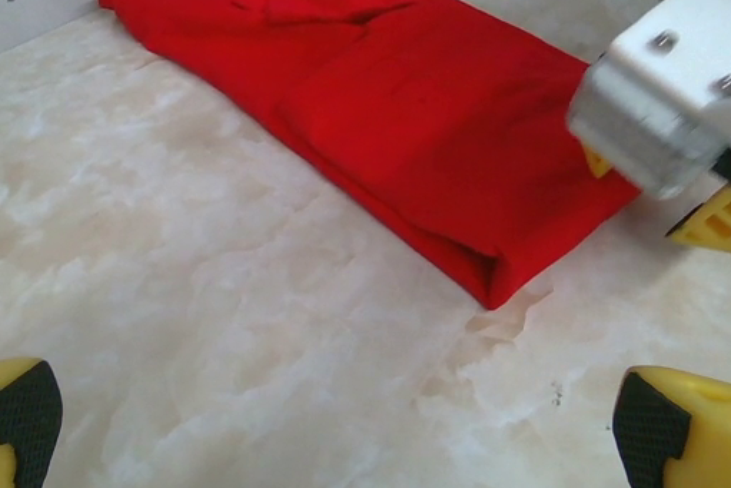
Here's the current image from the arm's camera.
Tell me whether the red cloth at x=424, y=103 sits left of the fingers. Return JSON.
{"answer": false}

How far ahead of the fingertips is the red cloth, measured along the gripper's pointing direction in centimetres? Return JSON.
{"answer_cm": 25.8}

